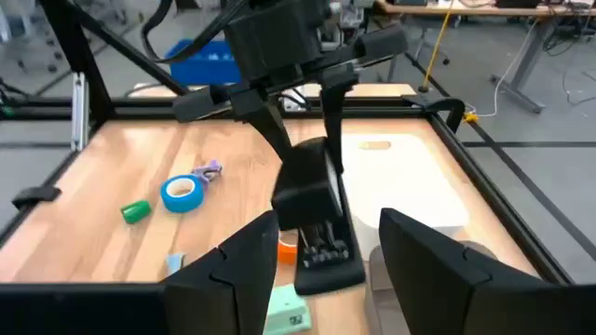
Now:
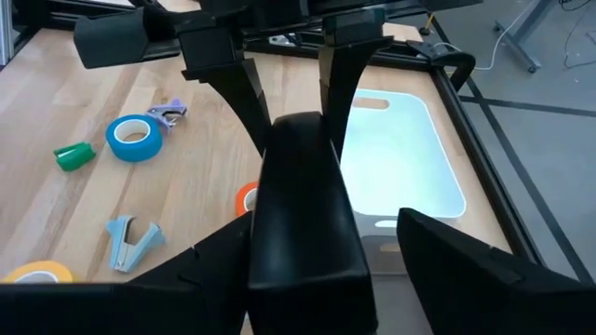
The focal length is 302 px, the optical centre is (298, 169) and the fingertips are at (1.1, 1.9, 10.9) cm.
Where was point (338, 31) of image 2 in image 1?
[324, 80]
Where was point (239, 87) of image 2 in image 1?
[267, 121]
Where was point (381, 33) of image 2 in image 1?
[354, 77]
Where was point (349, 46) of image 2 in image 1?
[331, 87]
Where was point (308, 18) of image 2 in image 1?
[303, 75]
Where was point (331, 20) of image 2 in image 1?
[319, 74]
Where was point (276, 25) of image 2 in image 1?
[284, 82]
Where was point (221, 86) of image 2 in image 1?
[256, 122]
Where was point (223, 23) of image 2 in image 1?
[254, 86]
